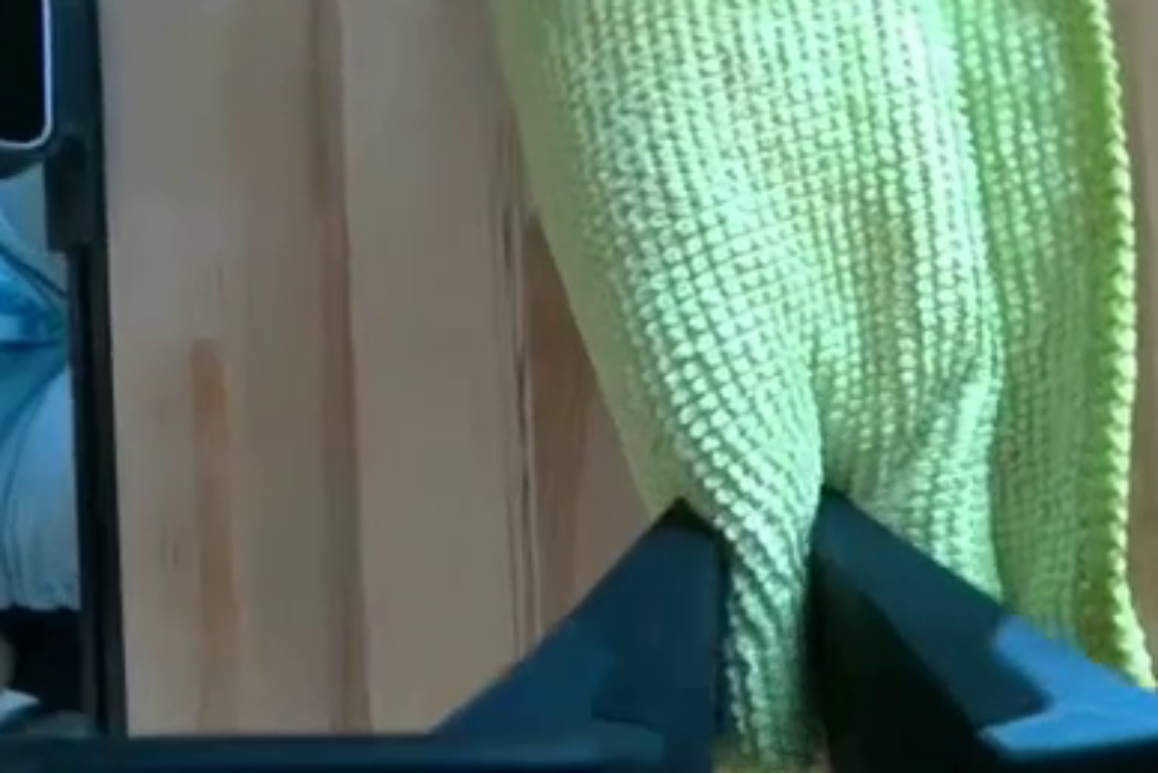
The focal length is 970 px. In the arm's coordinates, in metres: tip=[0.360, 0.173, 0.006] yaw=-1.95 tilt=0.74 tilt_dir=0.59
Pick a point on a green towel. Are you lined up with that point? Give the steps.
Green towel: pixel (804, 40)
Spot straight below the gripper: (817, 522)
Offset right in the image ≈ 0.005 m
Offset up in the image ≈ 0.054 m
Image right, in the arm's axes = (cos(yaw), sin(yaw)) = (cos(-1.95), sin(-1.95)) = (-0.370, -0.929)
Image up, in the arm's axes = (-sin(yaw), cos(yaw)) = (0.929, -0.370)
Move = offset right * image right + offset up * image up = 0.005 * (-0.370, -0.929) + 0.054 * (0.929, -0.370) = (0.048, -0.025) m
Target = tip + move = (0.360, 0.173) + (0.048, -0.025) = (0.408, 0.148) m
Length of the move = sqrt(0.048^2 + (-0.025)^2) = 0.054 m
Lined up (within 0.02 m)? 0.054 >= 0.02, so no
